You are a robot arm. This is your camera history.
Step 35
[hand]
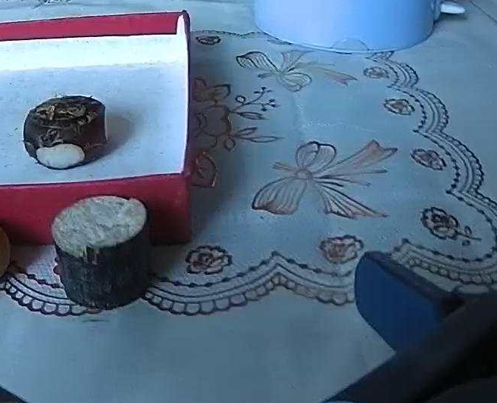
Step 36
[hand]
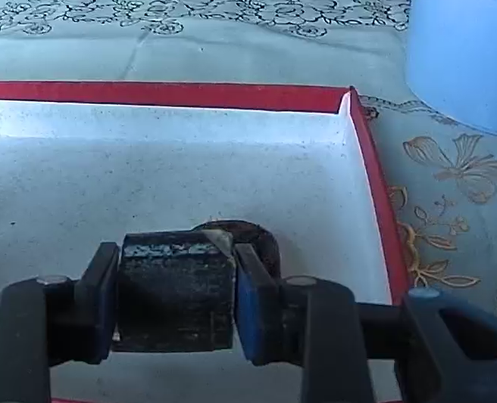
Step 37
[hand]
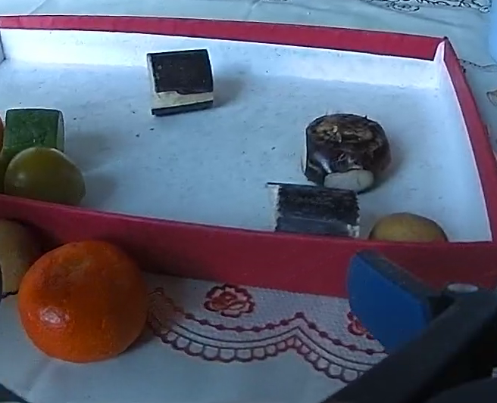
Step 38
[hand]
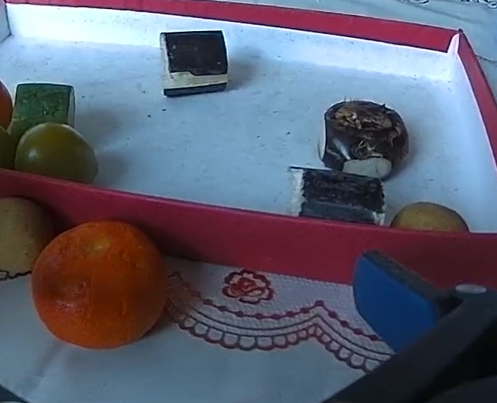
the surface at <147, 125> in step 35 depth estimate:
30.1 centimeters.
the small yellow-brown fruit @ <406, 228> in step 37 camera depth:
20.2 centimeters.
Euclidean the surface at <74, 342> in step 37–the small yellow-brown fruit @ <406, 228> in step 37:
12.1 centimeters.
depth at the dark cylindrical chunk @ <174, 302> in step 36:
13.4 centimeters.
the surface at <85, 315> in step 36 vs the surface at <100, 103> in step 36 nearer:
The surface at <85, 315> in step 36.
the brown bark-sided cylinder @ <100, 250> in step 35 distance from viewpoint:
18.1 centimeters.
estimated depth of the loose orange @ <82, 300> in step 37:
17.1 centimeters.
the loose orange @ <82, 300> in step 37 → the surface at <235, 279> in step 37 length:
6.2 centimeters.
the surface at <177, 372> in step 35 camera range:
17.7 centimeters.
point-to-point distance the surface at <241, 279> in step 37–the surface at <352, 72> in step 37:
18.6 centimeters.
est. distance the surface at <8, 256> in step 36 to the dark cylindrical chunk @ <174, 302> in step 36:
13.8 centimeters.
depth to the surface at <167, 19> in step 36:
48.0 centimeters.
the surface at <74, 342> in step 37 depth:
17.1 centimeters.
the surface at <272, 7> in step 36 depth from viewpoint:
50.7 centimeters.
